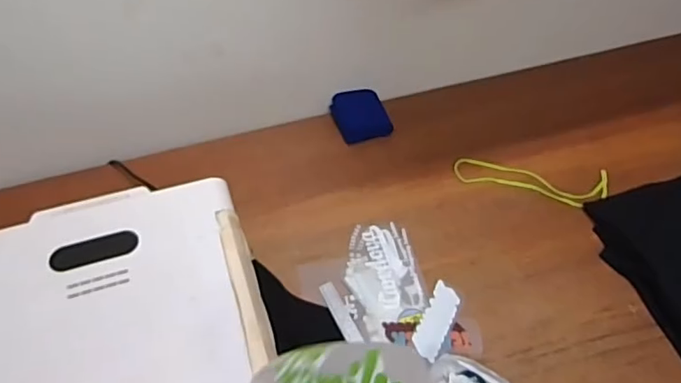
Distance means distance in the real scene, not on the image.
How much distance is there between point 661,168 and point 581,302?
1.470 feet

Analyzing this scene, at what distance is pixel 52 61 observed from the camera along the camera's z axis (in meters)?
0.954

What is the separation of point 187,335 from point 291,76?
0.626 m

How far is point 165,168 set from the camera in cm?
112.1

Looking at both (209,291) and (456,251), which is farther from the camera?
(456,251)

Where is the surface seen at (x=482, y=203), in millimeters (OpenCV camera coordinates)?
(283, 24, 1089)

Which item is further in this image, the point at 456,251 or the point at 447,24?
the point at 447,24

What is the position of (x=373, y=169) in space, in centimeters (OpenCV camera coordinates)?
(6.9, -4.6, 113.1)

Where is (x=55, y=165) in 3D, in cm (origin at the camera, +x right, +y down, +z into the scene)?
(-56.9, -5.2, 108.9)

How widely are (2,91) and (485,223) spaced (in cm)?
90.9

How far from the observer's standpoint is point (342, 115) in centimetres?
117.5

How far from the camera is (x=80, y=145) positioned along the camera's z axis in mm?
1088

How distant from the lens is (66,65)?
3.186 feet

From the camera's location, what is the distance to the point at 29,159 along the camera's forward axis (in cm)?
106.1

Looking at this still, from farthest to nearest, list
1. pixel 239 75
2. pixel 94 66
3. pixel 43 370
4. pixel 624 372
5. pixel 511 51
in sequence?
1. pixel 511 51
2. pixel 239 75
3. pixel 94 66
4. pixel 624 372
5. pixel 43 370

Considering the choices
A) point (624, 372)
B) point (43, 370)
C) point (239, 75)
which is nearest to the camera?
point (43, 370)

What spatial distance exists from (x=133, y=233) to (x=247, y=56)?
456mm

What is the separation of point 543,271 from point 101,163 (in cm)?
89.8

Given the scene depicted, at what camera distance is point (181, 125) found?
1139 mm

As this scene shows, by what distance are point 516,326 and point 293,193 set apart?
48.4 cm

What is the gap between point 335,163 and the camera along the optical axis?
45.12 inches

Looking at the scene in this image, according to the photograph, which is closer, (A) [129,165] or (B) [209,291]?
(B) [209,291]

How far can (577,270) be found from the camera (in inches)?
39.05
